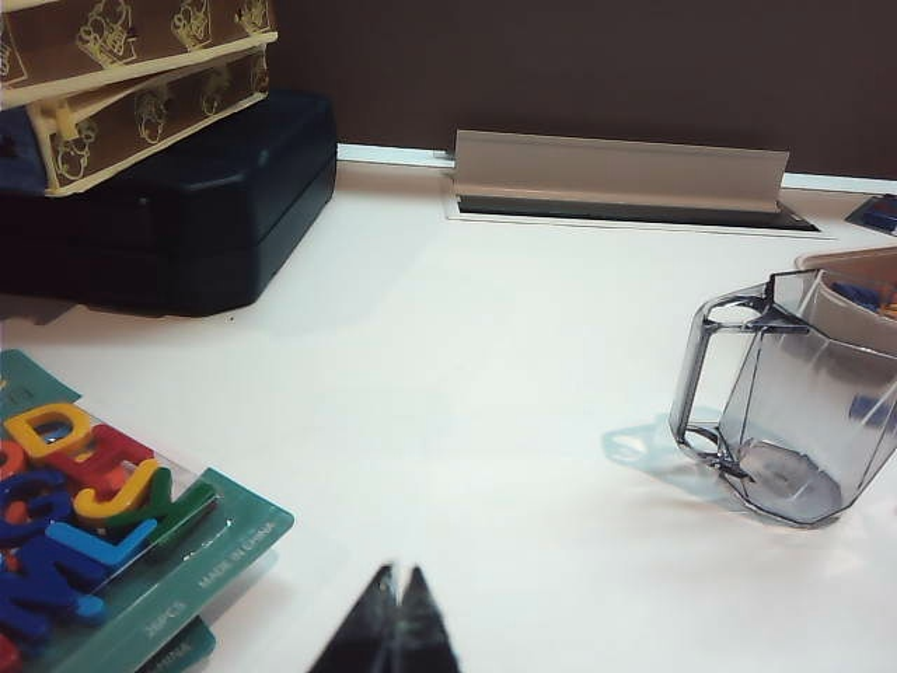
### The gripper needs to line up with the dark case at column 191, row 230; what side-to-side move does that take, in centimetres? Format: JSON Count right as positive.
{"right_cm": -15.3}

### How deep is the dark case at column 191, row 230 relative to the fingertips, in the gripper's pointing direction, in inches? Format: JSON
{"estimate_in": 11.7}

